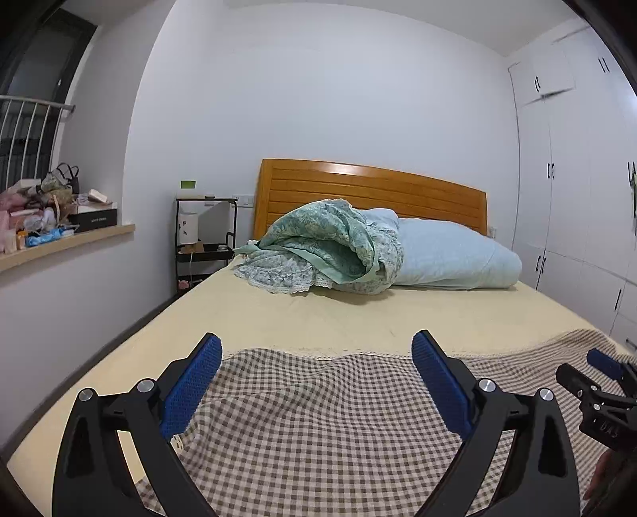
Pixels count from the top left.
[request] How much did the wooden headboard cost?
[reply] The price of the headboard cannot be determined from the photo.
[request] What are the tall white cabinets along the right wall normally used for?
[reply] They are normally used for storing clothes and other household belongings.
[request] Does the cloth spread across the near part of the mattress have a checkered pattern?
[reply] Yes, it is checkered.
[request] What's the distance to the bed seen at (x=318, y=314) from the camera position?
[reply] 660 millimeters
